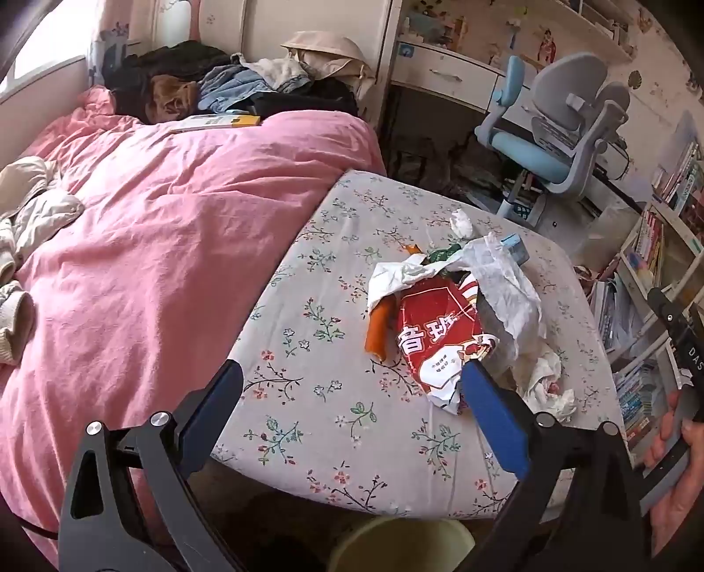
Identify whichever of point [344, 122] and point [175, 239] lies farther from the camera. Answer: Point [344, 122]
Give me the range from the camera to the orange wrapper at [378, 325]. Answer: Around 24.2 cm
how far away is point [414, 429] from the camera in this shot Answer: Around 19.4 cm
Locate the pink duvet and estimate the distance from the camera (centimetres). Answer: [167, 229], 23.4 cm
